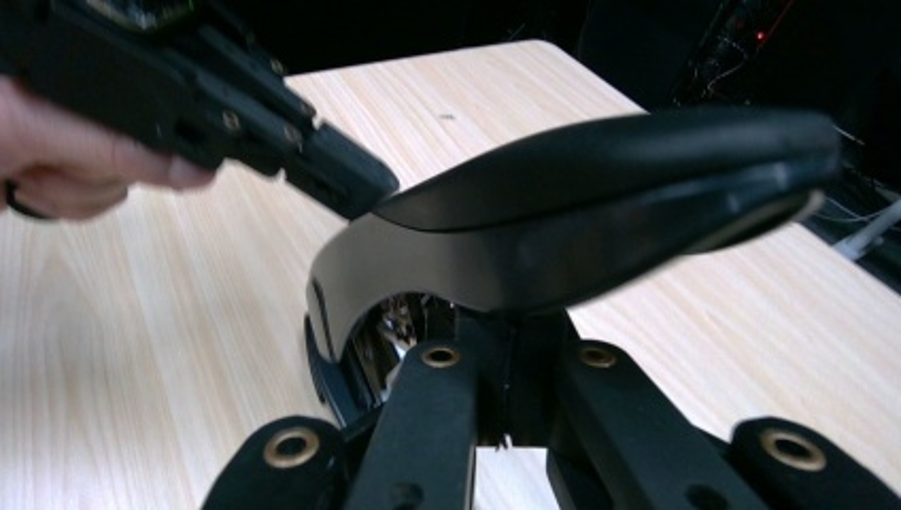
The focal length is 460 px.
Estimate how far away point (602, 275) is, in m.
0.060
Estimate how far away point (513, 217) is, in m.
0.066
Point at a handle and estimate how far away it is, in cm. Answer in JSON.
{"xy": [593, 228], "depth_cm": 5.9}
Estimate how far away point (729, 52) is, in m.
1.592
